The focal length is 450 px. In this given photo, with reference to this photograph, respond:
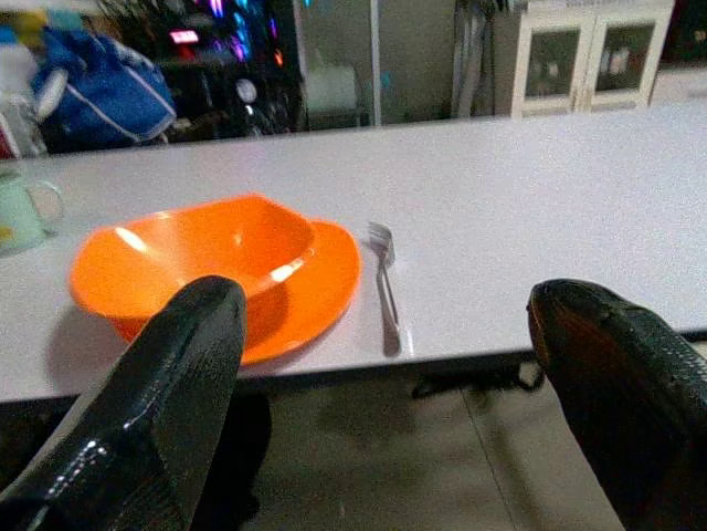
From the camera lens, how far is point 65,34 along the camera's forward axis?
2.963 ft

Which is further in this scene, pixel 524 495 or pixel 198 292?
pixel 524 495

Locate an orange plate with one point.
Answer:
[327,276]

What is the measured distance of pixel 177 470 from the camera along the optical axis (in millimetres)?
65

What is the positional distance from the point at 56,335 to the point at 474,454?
0.863m

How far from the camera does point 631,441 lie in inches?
2.68

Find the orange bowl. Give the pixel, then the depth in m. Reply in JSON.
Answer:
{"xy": [200, 259], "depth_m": 0.382}

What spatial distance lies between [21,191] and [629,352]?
22.94 inches

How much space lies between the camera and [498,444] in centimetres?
96.3

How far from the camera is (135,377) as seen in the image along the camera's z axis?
6.2cm

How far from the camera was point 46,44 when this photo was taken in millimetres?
903

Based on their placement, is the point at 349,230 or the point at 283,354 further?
the point at 349,230

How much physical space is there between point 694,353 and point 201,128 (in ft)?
3.697

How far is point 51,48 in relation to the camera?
0.900 metres

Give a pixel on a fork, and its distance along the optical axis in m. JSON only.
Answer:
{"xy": [382, 277], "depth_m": 0.363}

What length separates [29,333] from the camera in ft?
1.114

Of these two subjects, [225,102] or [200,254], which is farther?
[225,102]

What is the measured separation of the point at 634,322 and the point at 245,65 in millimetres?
1176

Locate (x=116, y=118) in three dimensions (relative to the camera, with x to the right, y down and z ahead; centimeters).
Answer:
(-48.8, -29.2, 93.1)

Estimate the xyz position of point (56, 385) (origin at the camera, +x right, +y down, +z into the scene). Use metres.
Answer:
(-0.188, 0.081, 0.286)
